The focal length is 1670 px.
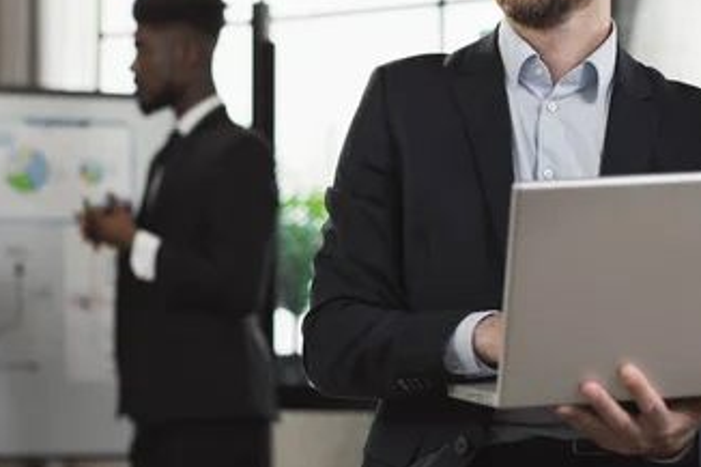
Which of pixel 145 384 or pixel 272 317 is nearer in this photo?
pixel 145 384

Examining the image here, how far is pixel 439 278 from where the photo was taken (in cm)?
165

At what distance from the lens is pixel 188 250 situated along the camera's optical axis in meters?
3.78

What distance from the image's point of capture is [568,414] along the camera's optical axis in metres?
1.46

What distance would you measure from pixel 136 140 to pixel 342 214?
330cm

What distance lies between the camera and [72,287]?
4.81 m

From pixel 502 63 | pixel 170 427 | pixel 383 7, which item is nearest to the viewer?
pixel 502 63

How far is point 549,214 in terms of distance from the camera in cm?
136

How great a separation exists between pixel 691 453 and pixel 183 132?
2.37 metres

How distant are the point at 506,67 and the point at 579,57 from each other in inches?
3.1

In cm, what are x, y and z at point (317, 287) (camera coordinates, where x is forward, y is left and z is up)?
(171, 3, -5)

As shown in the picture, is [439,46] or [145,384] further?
[439,46]

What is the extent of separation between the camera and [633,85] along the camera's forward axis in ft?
5.66

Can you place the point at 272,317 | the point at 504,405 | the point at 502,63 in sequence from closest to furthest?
the point at 504,405 < the point at 502,63 < the point at 272,317

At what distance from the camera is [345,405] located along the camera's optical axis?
17.0ft

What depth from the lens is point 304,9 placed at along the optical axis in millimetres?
5504

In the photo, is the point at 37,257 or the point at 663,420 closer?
the point at 663,420

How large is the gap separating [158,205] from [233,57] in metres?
1.75

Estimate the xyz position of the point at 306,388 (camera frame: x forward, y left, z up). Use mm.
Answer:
(5235, 138, -483)

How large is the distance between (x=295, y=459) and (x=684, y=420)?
152 inches

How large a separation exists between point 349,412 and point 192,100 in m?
1.66

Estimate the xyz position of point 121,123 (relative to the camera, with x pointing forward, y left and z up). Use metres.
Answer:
(4.91, 0.67, 0.32)

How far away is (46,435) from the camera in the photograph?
477 cm
